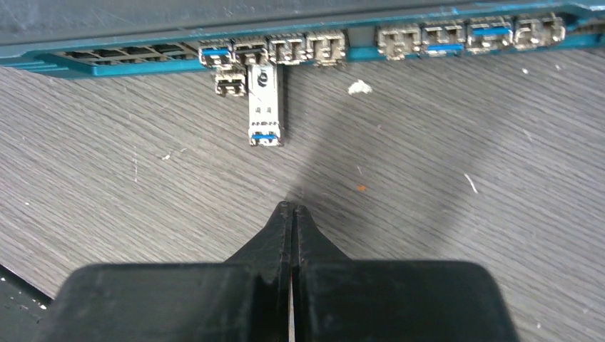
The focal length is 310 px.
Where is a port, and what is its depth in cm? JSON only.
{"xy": [326, 43], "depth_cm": 11.1}
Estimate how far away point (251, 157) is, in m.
0.154
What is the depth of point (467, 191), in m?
0.136
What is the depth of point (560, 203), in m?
0.130
